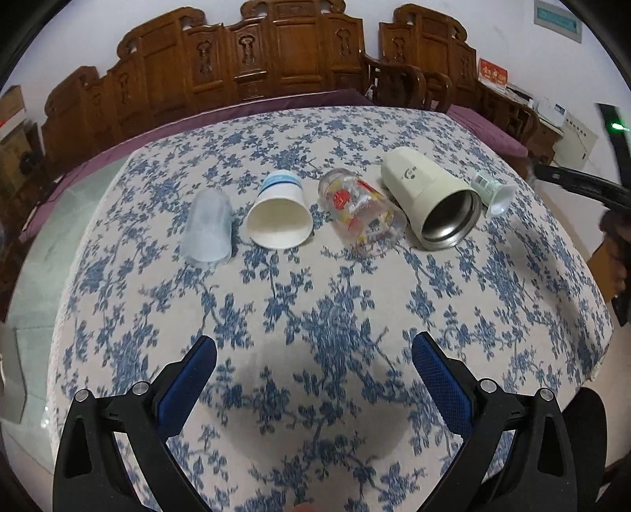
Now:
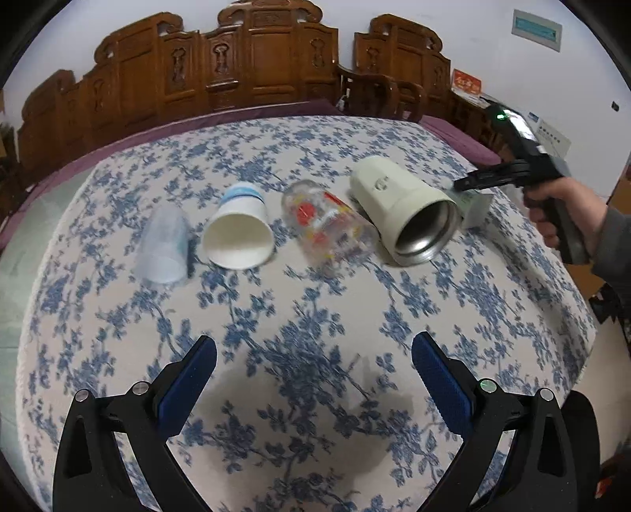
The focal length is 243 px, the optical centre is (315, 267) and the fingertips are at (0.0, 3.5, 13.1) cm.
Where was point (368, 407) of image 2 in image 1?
[393, 376]
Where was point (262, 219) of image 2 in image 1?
[302, 204]
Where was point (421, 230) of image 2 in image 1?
[446, 218]
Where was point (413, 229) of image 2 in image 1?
[439, 216]
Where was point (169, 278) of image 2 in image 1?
[213, 257]
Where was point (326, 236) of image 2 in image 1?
[360, 220]
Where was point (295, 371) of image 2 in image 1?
[329, 341]
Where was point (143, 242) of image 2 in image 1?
[186, 224]
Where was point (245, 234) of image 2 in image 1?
[285, 217]
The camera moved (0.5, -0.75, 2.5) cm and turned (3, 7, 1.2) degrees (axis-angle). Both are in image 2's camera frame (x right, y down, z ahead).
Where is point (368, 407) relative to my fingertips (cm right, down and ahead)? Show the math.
In image 1: (393, 376)
Lens distortion: too large to triangulate
Depth ≈ 17.3 cm
Right of the camera ≈ 4.4 cm
Down from the camera ≈ 11.5 cm
From the fingertips = (right, down, depth) - fingertips = (4.4, 11.5, 17.3) - (0.0, 3.5, 13.1) = (4.4, 8.0, 4.2) cm
Would the fingertips close on that exact spot? no
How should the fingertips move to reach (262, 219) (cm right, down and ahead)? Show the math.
In image 1: (302, 204)
Lens distortion: small
Without the rotation = (302, 204) rotated by (-3, -7, -1.2) degrees = (271, 217)
Parallax in x = 271 - 262 = 9 px, too small to triangulate
Depth ≈ 21.4 cm
Right of the camera ≈ -4.8 cm
Down from the camera ≈ -4.4 cm
From the fingertips = (right, down, depth) - fingertips = (-4.8, -4.4, 21.4) - (0.0, 3.5, 13.1) = (-4.8, -7.9, 8.3) cm
Would the fingertips close on that exact spot? no
